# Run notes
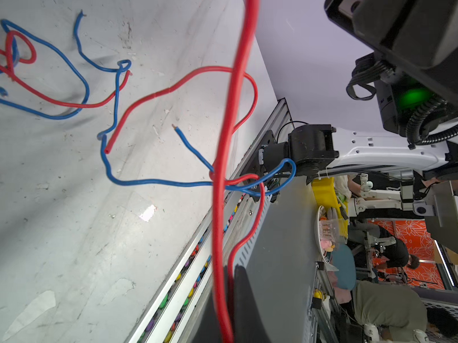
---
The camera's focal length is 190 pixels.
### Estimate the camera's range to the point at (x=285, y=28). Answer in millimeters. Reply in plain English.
Estimated at 546 mm.

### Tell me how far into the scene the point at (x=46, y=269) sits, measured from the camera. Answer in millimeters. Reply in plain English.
It's about 146 mm away.

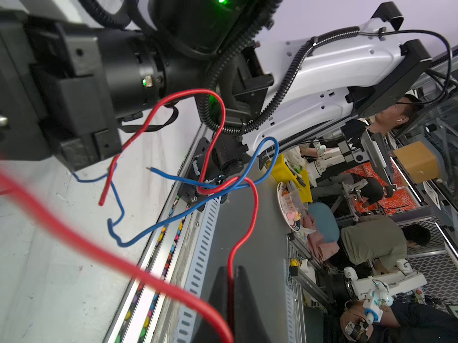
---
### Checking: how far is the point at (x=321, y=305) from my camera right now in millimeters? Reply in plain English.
The camera is 767 mm from the point at (x=321, y=305).

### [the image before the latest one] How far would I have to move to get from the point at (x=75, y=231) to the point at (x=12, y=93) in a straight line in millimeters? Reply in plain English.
Estimated: 107 mm.

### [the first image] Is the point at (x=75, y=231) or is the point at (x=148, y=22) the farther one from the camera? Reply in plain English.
The point at (x=148, y=22) is deeper.

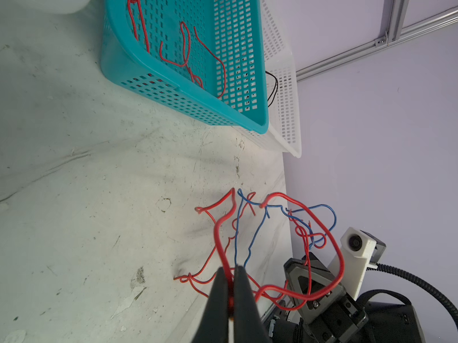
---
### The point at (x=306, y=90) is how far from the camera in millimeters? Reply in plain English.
Maybe 782 mm.

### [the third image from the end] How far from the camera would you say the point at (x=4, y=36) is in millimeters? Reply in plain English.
Maybe 144 mm.

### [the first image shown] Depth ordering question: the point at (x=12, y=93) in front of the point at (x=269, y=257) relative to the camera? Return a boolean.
true

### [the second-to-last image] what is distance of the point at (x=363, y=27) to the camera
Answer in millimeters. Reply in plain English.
239 mm from the camera.

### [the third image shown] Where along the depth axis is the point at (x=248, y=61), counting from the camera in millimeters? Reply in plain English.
Its depth is about 359 mm.

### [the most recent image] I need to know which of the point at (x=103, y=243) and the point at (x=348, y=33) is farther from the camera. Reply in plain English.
The point at (x=348, y=33).

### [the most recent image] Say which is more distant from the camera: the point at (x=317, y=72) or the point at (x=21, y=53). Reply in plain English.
It's the point at (x=317, y=72).

